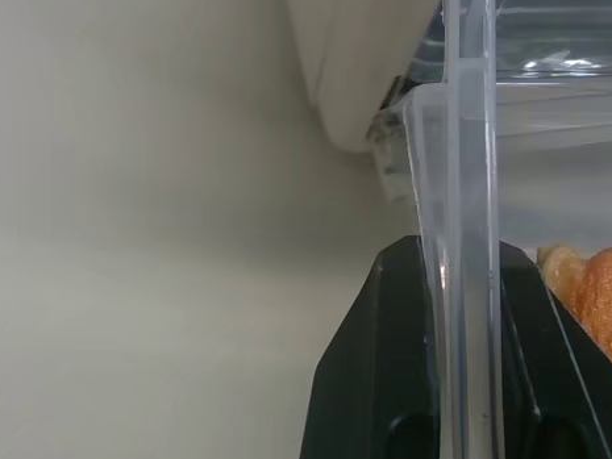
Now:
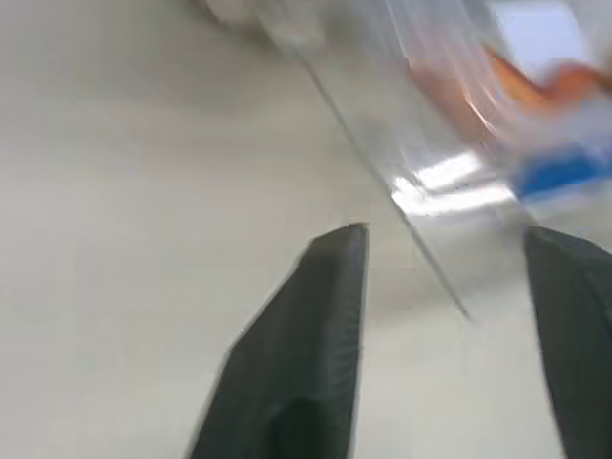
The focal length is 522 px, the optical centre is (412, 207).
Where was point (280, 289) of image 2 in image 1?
on the gripper
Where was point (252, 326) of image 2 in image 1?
on the gripper
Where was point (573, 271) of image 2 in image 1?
on the gripper
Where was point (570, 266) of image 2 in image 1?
on the gripper
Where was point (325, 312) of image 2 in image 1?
on the gripper
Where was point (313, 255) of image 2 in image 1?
on the gripper
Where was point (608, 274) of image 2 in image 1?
on the gripper
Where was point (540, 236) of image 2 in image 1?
on the gripper
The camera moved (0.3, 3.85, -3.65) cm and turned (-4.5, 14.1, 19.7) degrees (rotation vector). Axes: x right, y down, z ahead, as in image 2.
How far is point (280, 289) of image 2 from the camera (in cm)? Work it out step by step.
Match in image 1: it moves with the camera, so can't triangulate
Depth by eye ≈ 7.6 cm
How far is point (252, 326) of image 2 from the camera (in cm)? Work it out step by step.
Match in image 1: it moves with the camera, so can't triangulate
Depth by eye ≈ 7.1 cm
